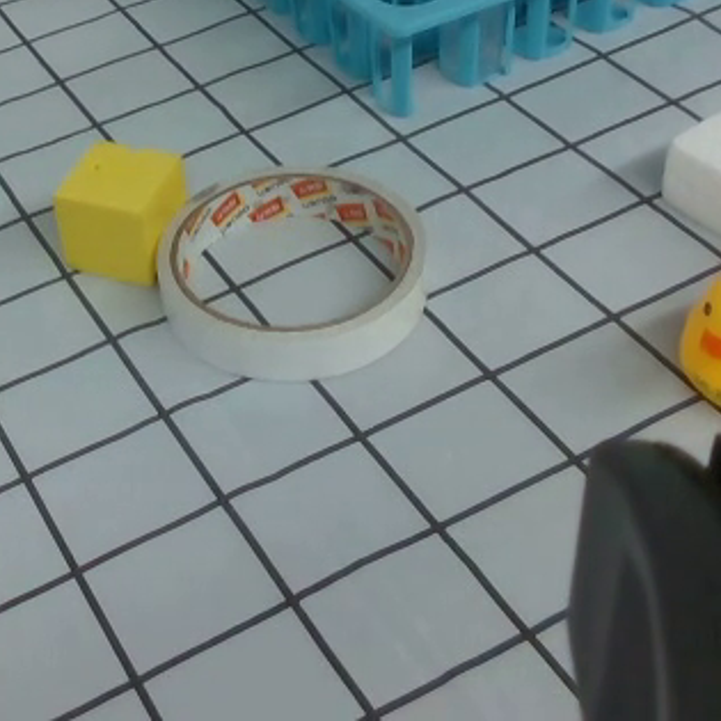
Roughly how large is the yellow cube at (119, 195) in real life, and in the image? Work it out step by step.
Physical span ≈ 4.7 cm
Opposite edges: (104, 276), (129, 148)
Span in pixels = √((129 - 104)² + (276 - 148)²) = 130 px
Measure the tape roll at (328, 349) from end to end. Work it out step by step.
Physical span ≈ 8.7 cm
Opposite edges: (159, 273), (420, 273)
Span in pixels = 420 - 159 = 261 px
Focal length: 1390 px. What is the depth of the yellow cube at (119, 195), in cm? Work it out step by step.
Distance = focal length · physical span / span in pixels = 1390 · 4.7 / 130 = 50.3 cm
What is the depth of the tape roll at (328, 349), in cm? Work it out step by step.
Distance = focal length · physical span / span in pixels = 1390 · 8.7 / 261 = 46.3 cm
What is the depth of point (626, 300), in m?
0.464
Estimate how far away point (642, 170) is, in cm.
51.8
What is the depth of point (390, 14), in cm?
53.1
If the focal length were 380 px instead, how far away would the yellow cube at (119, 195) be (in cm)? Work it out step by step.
Distance = focal length · physical span / span in pixels = 380 · 4.7 / 130 = 13.7 cm
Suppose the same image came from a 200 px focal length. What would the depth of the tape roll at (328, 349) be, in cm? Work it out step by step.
Distance = focal length · physical span / span in pixels = 200 · 8.7 / 261 = 6.7 cm
